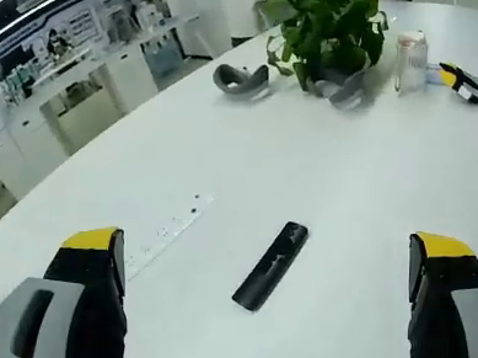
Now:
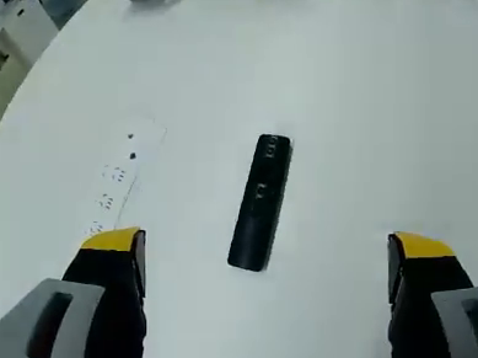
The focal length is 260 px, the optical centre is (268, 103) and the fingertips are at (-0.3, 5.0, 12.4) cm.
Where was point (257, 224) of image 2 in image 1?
[263, 279]
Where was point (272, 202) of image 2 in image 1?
[280, 267]
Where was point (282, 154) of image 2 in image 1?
[299, 237]
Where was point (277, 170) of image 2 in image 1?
[292, 247]
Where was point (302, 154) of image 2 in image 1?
[315, 241]
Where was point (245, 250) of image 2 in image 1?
[247, 294]
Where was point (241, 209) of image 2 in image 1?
[255, 267]
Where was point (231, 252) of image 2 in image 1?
[236, 293]
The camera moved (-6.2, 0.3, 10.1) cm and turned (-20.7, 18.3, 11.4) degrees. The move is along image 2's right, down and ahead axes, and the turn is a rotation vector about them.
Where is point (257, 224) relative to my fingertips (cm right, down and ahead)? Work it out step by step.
Match in image 1: (263, 279)
Lens distortion: too large to triangulate
Estimated depth: about 24.7 cm
Right of the camera: about -1.1 cm
Down from the camera: about 12.4 cm
From the fingertips = (right, down, depth) - fingertips = (-1.1, 12.4, 24.7) - (-0.3, 5.0, 12.4) = (-0.8, 7.4, 12.3) cm
Between the fingers? no
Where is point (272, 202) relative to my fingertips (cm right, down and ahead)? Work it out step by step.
Match in image 1: (280, 267)
Lens distortion: too large to triangulate
Estimated depth: about 25.9 cm
Right of the camera: about 0.4 cm
Down from the camera: about 10.4 cm
From the fingertips = (right, down, depth) - fingertips = (0.4, 10.4, 25.9) - (-0.3, 5.0, 12.4) = (0.7, 5.4, 13.5) cm
Between the fingers? no
